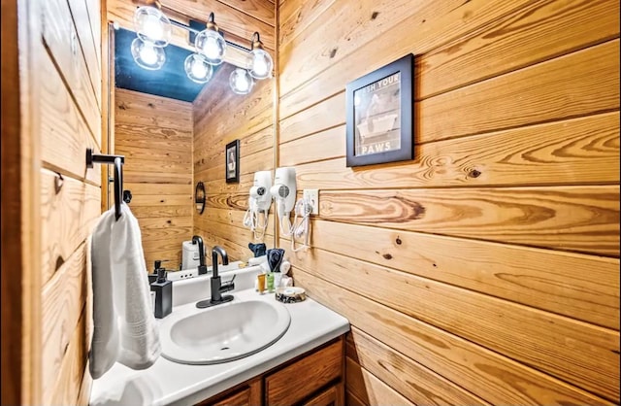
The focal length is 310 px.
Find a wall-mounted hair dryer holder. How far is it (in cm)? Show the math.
Location: (284, 190)
Edges: (283, 217), (284, 167)
Span in pixels = √((284 − 283)² + (217 − 167)²) = 50 px
Real span ≈ 19.9 cm
Depth = focal length × real span ÷ span in pixels = 310 × 19.9 ÷ 50 = 123.4 cm
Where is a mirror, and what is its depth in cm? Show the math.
Location: (181, 147)
Edges: (168, 46), (181, 263)
Span in pixels = √((181 − 168)² + (263 − 46)²) = 217 px
Real span ≈ 83.2 cm
Depth = focal length × real span ÷ span in pixels = 310 × 83.2 ÷ 217 = 118.9 cm
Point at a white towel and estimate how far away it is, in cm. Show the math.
Location: (120, 297)
Edges: (113, 208), (126, 365)
Span in pixels = √((126 − 113)² + (365 − 208)²) = 158 px
Real span ≈ 32.3 cm
Depth = focal length × real span ÷ span in pixels = 310 × 32.3 ÷ 158 = 63.4 cm
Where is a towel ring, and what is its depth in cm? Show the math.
Location: (116, 174)
Edges: (90, 148), (119, 217)
Span in pixels = √((119 − 90)² + (217 − 148)²) = 75 px
Real span ≈ 16.0 cm
Depth = focal length × real span ÷ span in pixels = 310 × 16.0 ÷ 75 = 66.1 cm
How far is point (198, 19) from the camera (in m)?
1.177
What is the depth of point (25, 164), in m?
0.381
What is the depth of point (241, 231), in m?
1.351
